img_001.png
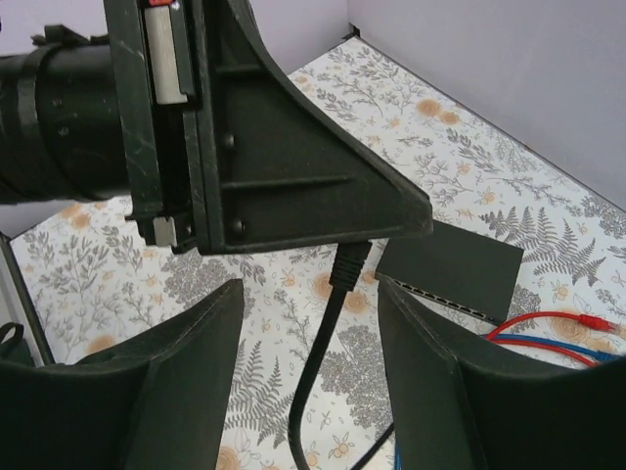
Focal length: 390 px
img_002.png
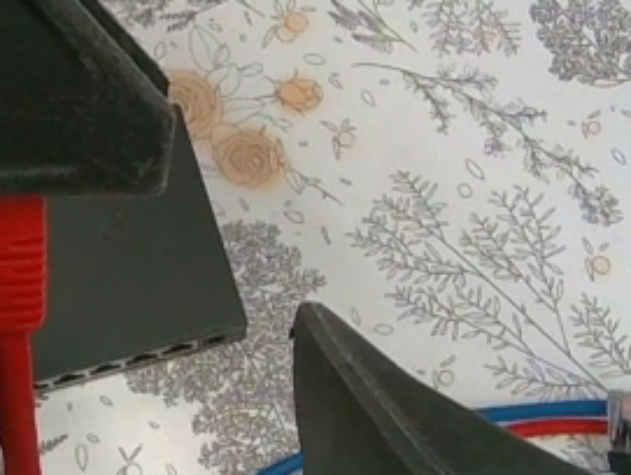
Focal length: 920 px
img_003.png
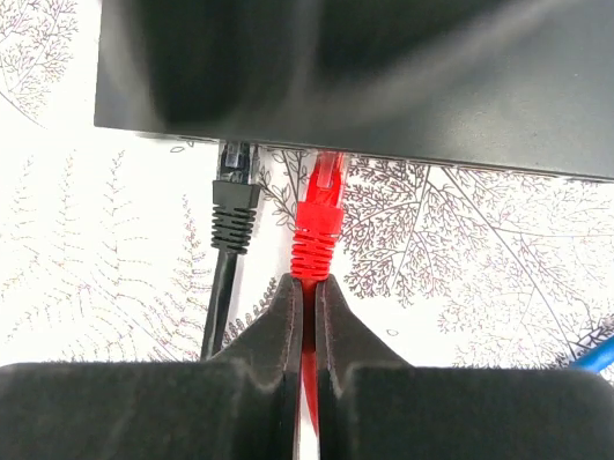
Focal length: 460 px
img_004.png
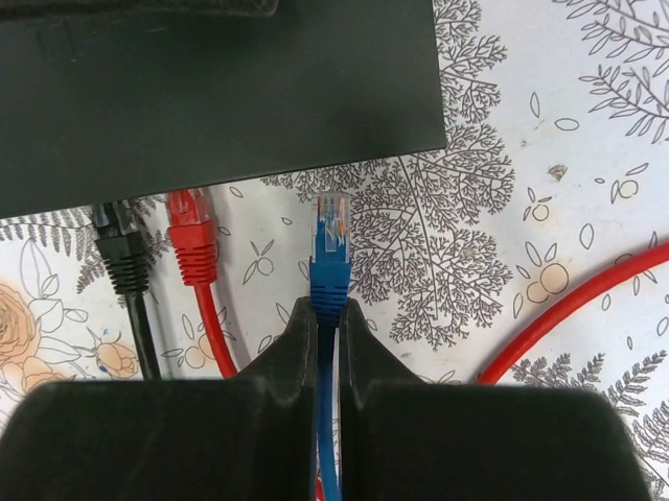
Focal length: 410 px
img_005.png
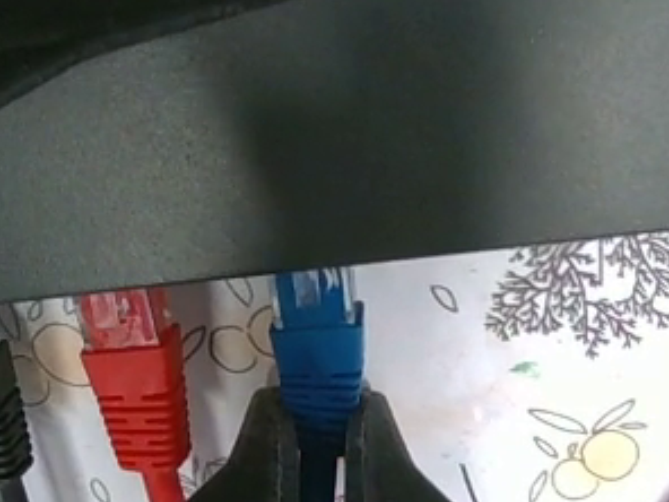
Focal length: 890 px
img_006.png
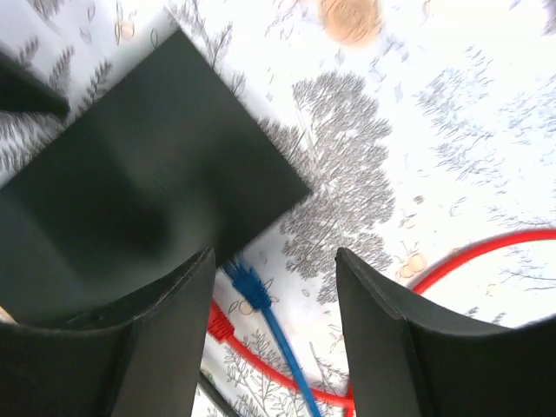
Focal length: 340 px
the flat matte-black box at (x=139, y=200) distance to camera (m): 0.164
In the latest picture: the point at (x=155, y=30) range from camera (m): 0.174
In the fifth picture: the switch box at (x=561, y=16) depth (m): 0.101
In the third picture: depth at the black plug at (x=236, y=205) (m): 0.141
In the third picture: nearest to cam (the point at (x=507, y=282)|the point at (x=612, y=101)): point at (x=612, y=101)
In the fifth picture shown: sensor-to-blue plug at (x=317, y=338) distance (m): 0.128
